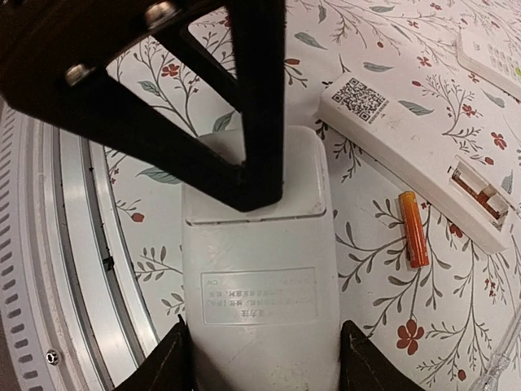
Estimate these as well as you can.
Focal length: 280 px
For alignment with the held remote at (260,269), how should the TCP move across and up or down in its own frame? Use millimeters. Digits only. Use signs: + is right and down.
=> (-2, -28)
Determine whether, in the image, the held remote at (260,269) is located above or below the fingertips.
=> above
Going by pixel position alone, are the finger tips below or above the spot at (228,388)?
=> above
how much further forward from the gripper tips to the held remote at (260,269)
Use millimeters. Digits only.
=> 7
